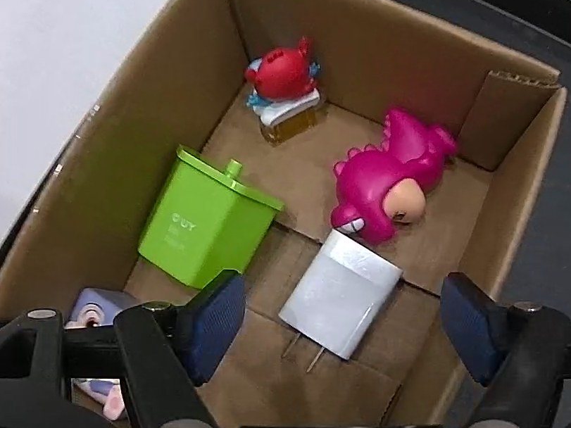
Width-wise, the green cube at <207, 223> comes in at 4.7cm.
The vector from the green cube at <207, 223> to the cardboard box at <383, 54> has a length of 10.1cm.
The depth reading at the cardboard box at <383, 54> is 21.6cm.
